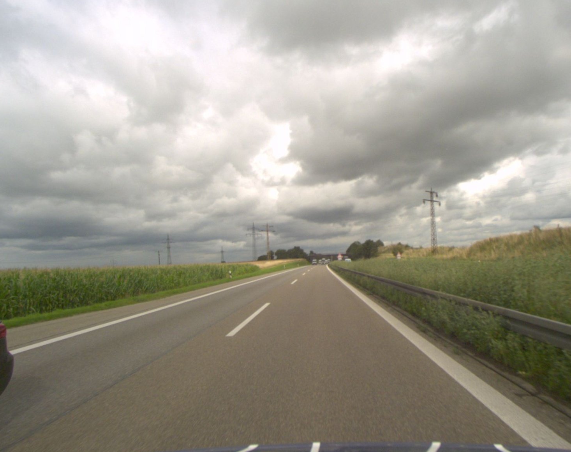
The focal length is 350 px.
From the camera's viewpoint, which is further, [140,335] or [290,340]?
[140,335]

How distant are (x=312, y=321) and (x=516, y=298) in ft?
18.6

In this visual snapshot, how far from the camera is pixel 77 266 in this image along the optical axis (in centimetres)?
2441

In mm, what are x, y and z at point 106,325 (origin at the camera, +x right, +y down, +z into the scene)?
(-5221, 2939, 10681)

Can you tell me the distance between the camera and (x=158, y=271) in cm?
2997

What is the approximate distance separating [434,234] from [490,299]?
77244 millimetres

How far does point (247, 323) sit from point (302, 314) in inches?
76.6

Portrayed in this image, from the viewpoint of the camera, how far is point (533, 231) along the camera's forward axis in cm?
4509

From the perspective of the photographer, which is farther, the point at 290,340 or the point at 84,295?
the point at 84,295

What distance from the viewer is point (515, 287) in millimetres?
4926

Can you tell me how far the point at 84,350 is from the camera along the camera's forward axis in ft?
24.8

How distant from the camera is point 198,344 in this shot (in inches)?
295

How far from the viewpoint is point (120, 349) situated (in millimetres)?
7343

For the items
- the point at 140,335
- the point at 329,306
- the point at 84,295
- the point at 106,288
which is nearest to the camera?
the point at 140,335

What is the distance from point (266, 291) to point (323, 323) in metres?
11.3

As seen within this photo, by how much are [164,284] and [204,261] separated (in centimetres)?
1766

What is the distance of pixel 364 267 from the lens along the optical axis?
2078cm

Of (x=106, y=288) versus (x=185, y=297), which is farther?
(x=106, y=288)

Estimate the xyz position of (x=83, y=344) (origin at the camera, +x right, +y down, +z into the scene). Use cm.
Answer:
(-446, 266, 808)

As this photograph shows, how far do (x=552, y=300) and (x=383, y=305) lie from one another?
7978 millimetres

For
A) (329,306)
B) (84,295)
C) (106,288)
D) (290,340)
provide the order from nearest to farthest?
(290,340), (329,306), (84,295), (106,288)

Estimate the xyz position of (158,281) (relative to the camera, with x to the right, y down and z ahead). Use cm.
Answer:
(-974, 437, 2829)

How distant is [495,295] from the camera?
5.17 metres
